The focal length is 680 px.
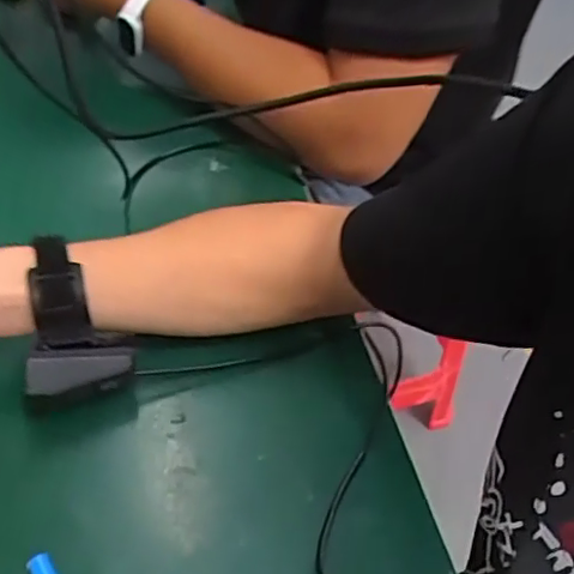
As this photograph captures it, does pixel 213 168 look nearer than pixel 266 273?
No

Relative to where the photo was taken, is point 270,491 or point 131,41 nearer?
point 270,491

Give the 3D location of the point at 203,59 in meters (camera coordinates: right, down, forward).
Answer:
(-0.082, -0.211, 0.667)

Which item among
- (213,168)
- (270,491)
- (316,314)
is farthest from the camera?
(213,168)

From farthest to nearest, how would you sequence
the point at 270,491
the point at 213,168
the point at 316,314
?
the point at 213,168 > the point at 316,314 > the point at 270,491

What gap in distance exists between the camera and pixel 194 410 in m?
0.438

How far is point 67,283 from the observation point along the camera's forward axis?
407 millimetres

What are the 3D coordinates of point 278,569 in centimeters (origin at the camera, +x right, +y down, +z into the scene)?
(-0.5, 16.3, 37.9)

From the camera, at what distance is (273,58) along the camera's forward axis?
62.4 centimetres

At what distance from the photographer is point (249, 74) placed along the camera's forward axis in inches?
25.83

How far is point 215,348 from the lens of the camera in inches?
18.17

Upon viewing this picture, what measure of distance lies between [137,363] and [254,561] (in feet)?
0.480

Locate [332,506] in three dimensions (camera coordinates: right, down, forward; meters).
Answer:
(0.027, 0.134, 0.408)

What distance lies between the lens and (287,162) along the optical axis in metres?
0.607

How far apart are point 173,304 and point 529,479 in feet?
0.732

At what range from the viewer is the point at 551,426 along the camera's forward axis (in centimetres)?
31.3

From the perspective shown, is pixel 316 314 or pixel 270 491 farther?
pixel 316 314

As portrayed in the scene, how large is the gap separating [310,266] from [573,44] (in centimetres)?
211.0

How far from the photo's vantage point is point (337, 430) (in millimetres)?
443

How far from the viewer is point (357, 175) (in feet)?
1.995

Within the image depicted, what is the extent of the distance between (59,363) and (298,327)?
0.168 meters

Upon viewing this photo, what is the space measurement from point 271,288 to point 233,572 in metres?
0.175

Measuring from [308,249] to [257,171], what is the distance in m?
0.181
